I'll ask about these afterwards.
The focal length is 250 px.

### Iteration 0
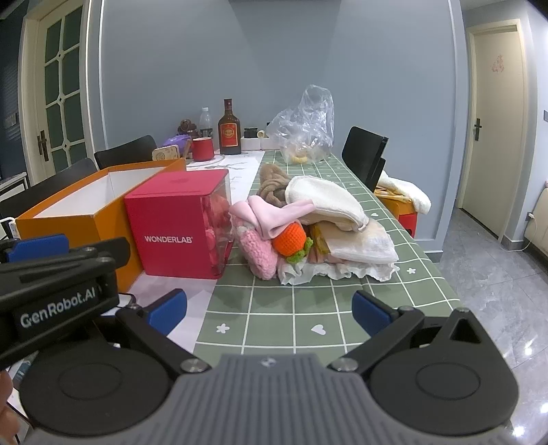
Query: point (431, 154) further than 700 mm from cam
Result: yes

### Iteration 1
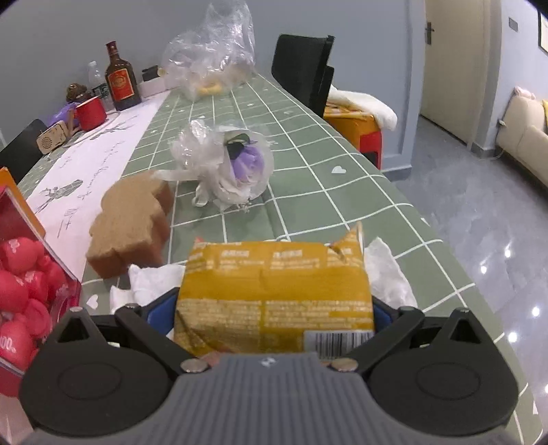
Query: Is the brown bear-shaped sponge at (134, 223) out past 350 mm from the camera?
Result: no
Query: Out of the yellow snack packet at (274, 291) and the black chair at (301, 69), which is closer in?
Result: yellow snack packet
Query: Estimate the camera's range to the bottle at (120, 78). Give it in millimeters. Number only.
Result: 609
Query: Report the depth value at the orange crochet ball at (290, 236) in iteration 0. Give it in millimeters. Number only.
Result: 312
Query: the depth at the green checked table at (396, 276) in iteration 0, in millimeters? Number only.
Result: 331
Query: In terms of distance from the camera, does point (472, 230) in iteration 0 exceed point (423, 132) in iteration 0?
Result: yes
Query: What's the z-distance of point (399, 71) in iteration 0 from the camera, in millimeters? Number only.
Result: 1072
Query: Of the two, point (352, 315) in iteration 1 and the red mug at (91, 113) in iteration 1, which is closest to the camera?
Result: point (352, 315) in iteration 1
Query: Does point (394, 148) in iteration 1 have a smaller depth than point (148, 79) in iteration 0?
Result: no
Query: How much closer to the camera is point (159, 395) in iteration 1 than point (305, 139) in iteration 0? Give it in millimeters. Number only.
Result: 835
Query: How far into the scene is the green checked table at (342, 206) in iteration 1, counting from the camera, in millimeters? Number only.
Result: 216
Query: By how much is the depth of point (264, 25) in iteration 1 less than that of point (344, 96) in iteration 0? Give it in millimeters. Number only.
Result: 415
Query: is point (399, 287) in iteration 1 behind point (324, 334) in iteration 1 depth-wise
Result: yes
